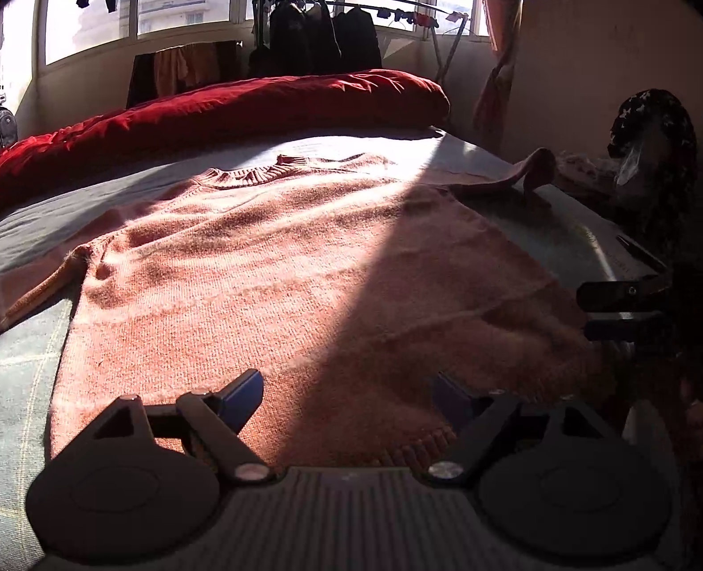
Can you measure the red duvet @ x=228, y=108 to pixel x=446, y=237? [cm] 66.9
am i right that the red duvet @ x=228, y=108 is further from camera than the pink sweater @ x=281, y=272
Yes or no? yes
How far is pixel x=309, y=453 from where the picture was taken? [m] 0.165
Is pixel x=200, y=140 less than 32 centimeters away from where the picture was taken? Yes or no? no
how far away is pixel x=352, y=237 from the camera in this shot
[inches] 13.4
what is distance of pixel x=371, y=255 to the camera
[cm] 31.6
